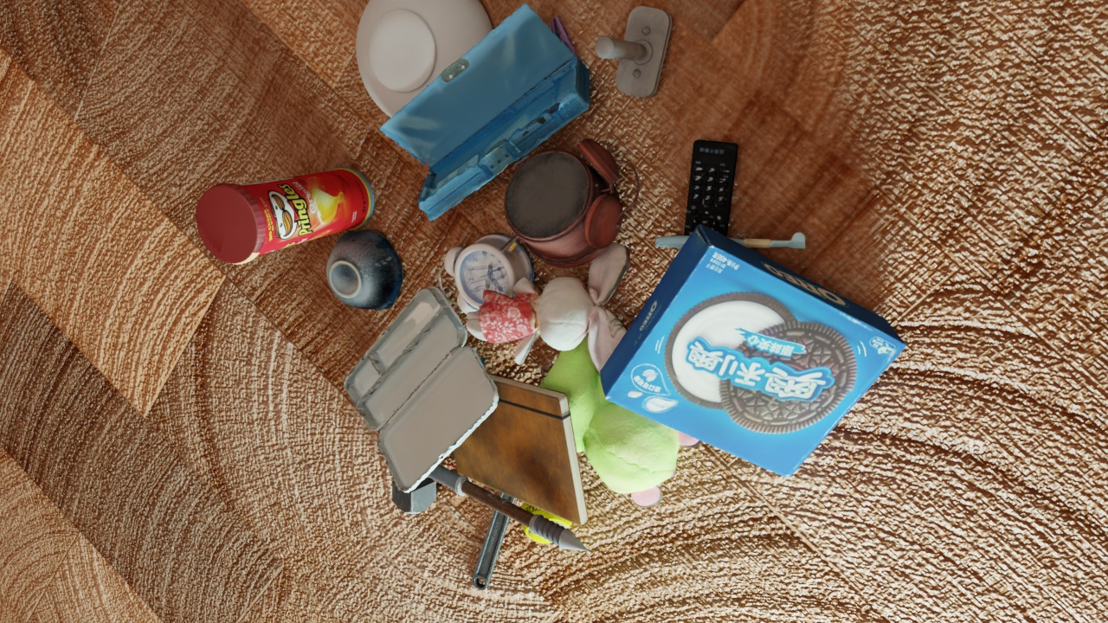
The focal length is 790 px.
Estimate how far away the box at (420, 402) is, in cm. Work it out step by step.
Opposite edges: (435, 288), (403, 491)
Physical span ~ 25.7 cm
Span in the image = sqrt((435 - 403)**2 + (491 - 288)**2) = 206 px
Depth = focal length * physical span / span in the image = 790 * 25.7 / 206 = 98.6 cm
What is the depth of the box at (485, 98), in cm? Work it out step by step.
Opposite edges: (418, 205), (584, 65)
Physical span ~ 23.4 cm
Span in the image = sqrt((584 - 418)**2 + (205 - 65)**2) = 217 px
Depth = focal length * physical span / span in the image = 790 * 23.4 / 217 = 85.2 cm
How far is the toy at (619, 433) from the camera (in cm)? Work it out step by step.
Opposite edges: (553, 362), (669, 479)
Physical span ~ 18.9 cm
Span in the image = sqrt((669 - 553)**2 + (479 - 362)**2) = 165 px
Depth = focal length * physical span / span in the image = 790 * 18.9 / 165 = 90.5 cm
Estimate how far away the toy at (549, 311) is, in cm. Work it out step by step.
Opposite edges: (467, 327), (628, 265)
Physical span ~ 19.2 cm
Span in the image = sqrt((628 - 467)**2 + (327 - 265)**2) = 173 px
Depth = focal length * physical span / span in the image = 790 * 19.2 / 173 = 87.7 cm
